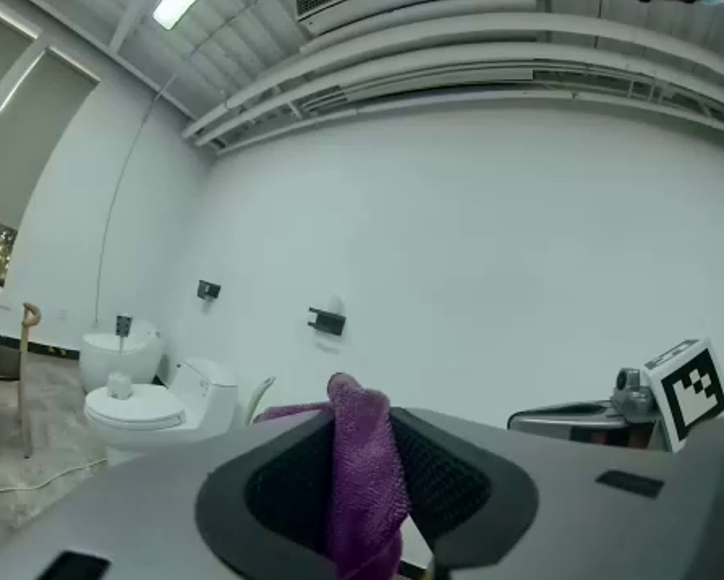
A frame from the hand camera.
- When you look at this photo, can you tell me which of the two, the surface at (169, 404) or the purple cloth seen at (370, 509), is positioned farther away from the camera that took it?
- The surface at (169, 404).
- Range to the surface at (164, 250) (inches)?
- 85.0 in.
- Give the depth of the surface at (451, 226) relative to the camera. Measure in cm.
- 107.4 cm.
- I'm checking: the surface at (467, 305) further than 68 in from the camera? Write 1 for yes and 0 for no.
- 0
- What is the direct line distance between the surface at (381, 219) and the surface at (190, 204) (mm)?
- 2358 mm.
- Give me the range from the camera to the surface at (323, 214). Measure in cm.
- 143.4 cm.
